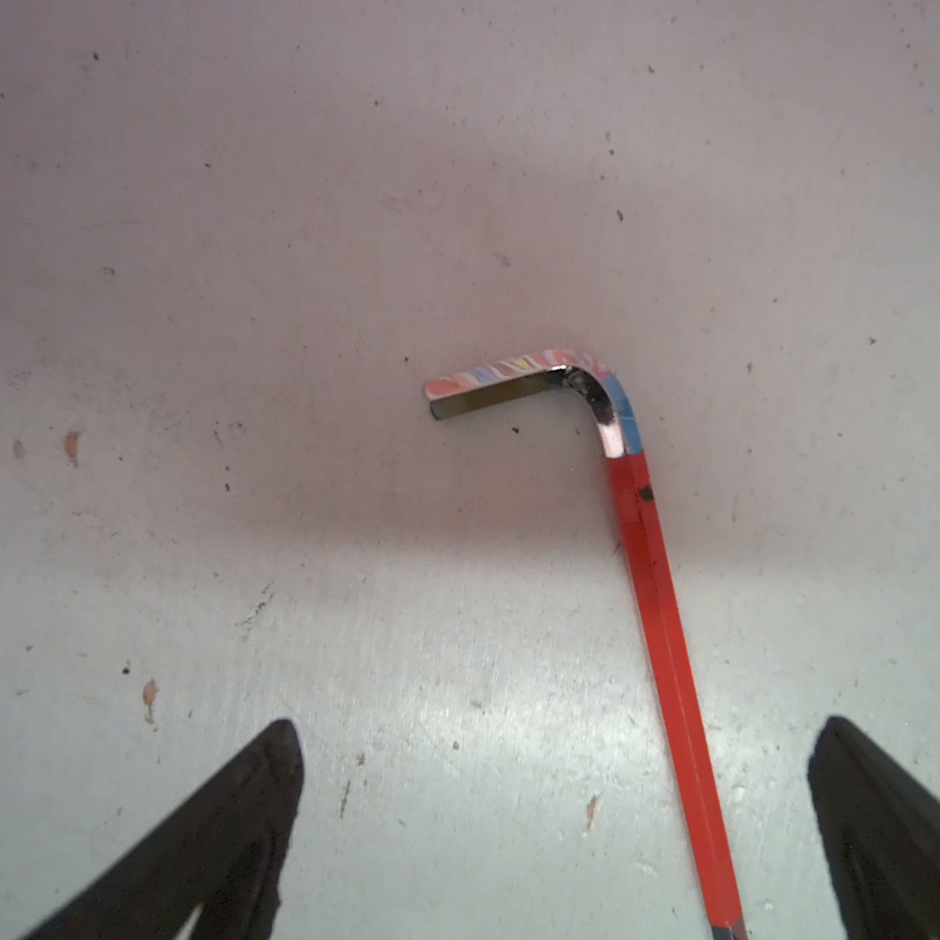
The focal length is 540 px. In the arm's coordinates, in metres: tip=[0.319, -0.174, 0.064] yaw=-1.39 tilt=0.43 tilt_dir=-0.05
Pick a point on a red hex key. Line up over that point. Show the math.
Red hex key: pixel (662, 635)
Going straight down, the gripper lands at: (525, 635)
Error right in the image ≈ 0.036 m
Error up in the image ≈ 0.003 m
Image right, in the arm's axes = (cos(yaw), sin(yaw)) = (cos(-1.39), sin(-1.39)) = (0.180, -0.984)
Image up, in the arm's axes = (-sin(yaw), cos(yaw)) = (0.984, 0.180)
Move = error right × image right + error up × image up = 0.036 × (0.180, -0.984) + 0.003 × (0.984, 0.180) = (0.009, -0.035) m
New position = tip + move = (0.319, -0.174) + (0.009, -0.035) = (0.328, -0.209) m
Distance to move = √(0.009² + (-0.035)²) = 0.036 m
Lined up to begin with (within 0.02 m)? 0.036 ≥ 0.02, so no
